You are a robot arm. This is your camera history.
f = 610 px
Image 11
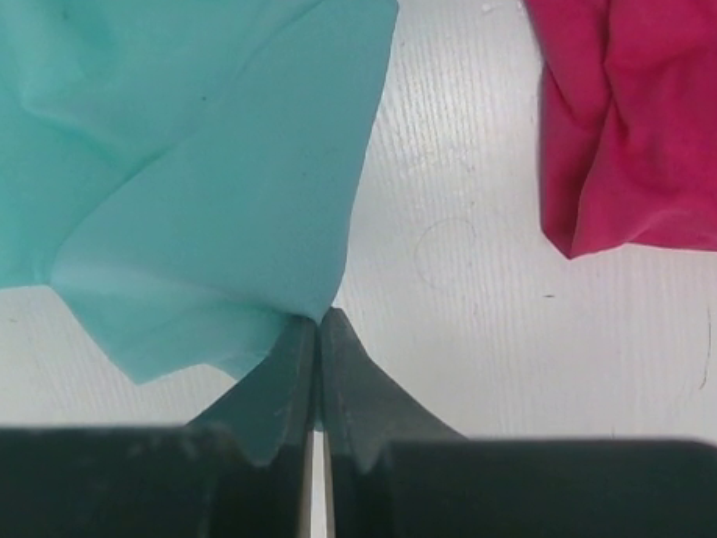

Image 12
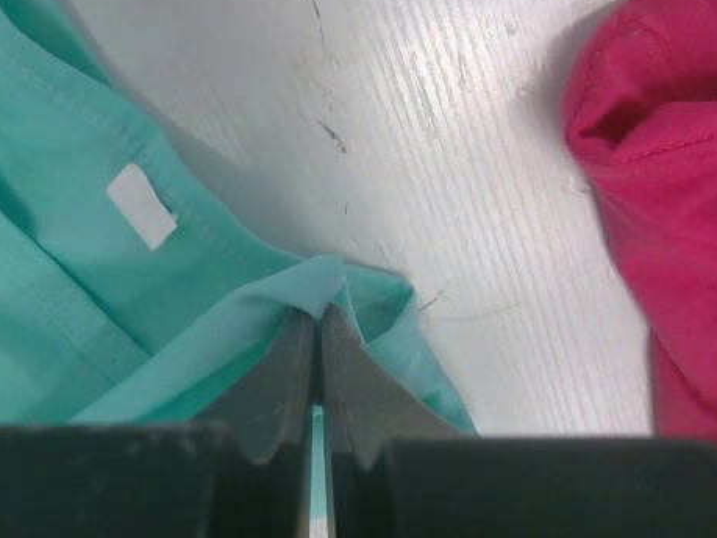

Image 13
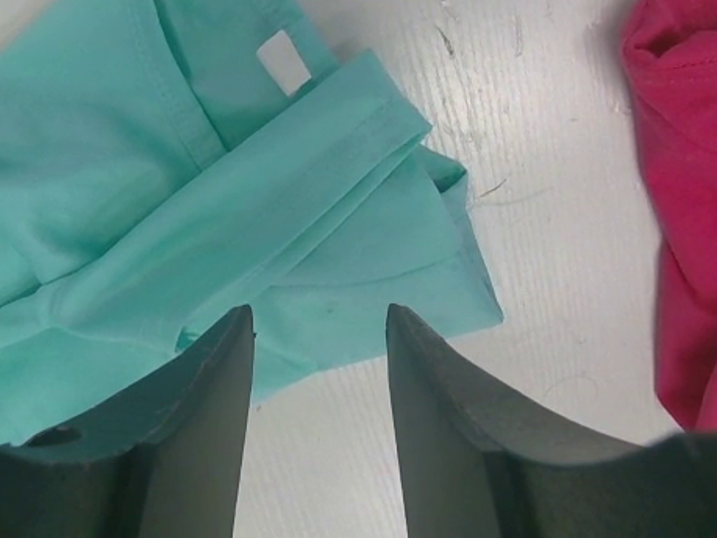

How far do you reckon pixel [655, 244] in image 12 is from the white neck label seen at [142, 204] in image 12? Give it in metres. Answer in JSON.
{"result_m": 0.165}
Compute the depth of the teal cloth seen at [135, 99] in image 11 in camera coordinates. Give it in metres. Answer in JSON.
{"result_m": 0.274}
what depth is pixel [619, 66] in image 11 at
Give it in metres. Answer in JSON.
{"result_m": 0.280}
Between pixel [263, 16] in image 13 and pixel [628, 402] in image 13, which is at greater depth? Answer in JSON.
{"result": "pixel [628, 402] in image 13"}
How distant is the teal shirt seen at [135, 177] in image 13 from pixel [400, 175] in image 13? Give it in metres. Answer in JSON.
{"result_m": 0.115}
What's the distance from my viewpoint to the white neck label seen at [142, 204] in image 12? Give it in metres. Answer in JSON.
{"result_m": 0.196}
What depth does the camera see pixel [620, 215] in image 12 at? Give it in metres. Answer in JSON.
{"result_m": 0.191}
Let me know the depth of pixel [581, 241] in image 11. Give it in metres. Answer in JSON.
{"result_m": 0.299}
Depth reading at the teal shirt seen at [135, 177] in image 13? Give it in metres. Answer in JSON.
{"result_m": 0.256}
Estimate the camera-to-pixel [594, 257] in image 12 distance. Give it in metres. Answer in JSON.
{"result_m": 0.217}
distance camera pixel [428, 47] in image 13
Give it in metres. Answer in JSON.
{"result_m": 0.256}
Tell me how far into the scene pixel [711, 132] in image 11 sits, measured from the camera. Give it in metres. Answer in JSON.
{"result_m": 0.271}
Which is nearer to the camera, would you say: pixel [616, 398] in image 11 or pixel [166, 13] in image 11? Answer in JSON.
{"result": "pixel [166, 13] in image 11"}
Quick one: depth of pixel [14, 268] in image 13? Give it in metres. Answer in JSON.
{"result_m": 0.272}
